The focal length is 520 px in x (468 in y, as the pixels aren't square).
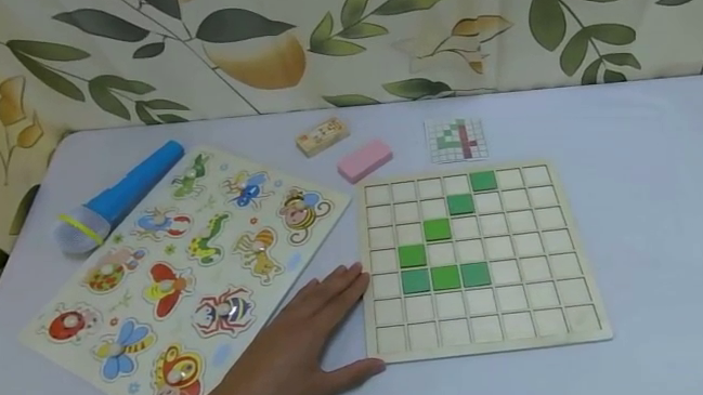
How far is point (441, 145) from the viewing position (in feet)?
1.98

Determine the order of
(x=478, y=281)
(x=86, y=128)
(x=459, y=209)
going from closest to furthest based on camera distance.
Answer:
(x=478, y=281)
(x=459, y=209)
(x=86, y=128)

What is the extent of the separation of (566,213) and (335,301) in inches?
10.07

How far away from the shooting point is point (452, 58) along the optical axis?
0.59 metres

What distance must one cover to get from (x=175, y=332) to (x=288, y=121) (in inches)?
11.99

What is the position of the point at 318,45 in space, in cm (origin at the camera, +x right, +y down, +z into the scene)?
(-3.5, -18.5, 57.1)

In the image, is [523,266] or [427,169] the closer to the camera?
[523,266]

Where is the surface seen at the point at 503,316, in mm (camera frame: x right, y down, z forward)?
(143, 123, 474)

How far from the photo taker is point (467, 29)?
532 mm

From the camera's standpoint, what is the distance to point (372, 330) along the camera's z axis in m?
0.49

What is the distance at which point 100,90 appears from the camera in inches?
25.62

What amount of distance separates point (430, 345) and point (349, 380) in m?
0.08

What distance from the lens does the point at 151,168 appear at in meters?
0.65

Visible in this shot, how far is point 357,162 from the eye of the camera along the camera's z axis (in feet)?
1.98

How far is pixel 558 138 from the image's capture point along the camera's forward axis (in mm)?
575

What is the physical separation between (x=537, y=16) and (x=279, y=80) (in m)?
0.30

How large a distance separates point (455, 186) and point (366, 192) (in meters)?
0.10

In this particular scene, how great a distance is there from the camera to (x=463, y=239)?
0.53 meters

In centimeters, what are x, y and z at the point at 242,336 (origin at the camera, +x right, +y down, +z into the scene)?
(-10.3, 14.8, 50.9)

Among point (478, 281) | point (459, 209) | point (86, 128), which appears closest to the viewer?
point (478, 281)

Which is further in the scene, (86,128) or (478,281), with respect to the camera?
(86,128)

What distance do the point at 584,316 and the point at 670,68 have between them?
0.36 metres
